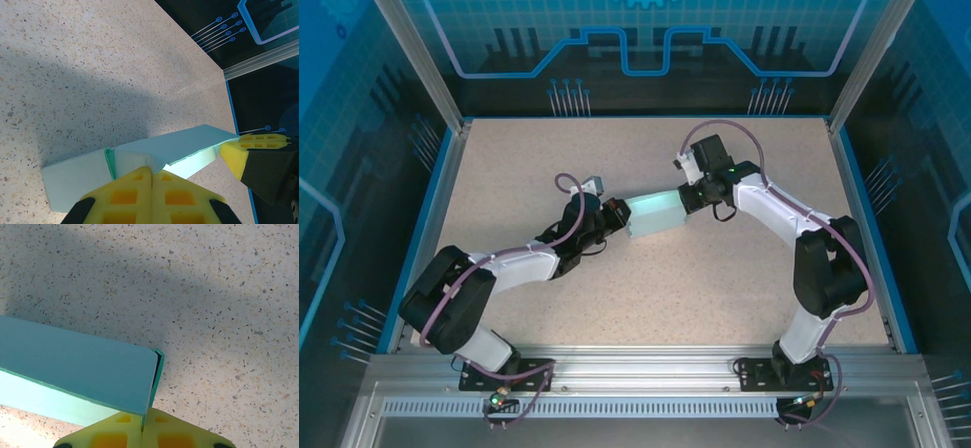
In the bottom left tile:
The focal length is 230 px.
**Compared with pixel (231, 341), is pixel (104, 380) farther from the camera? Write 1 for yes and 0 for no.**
0

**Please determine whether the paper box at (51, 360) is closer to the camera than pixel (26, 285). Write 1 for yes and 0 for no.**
1

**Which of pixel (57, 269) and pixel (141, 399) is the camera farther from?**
pixel (57, 269)

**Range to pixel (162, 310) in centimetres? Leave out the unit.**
20.8

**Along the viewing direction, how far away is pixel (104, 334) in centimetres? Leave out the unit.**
20.7

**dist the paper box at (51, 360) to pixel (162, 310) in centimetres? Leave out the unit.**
12.8

